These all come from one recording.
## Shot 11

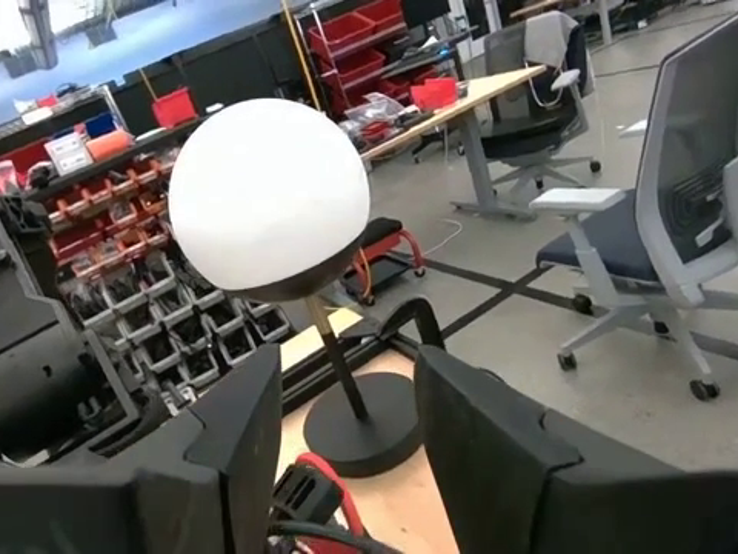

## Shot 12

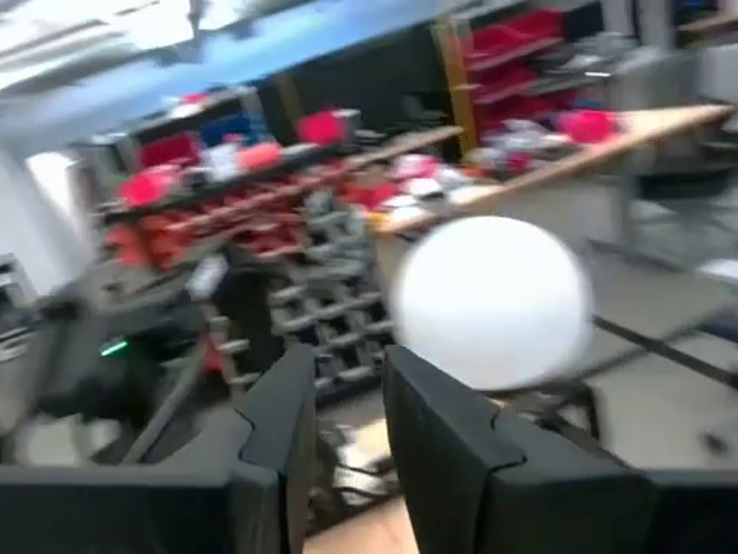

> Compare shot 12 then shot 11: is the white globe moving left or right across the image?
left
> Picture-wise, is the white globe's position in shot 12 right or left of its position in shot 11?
right
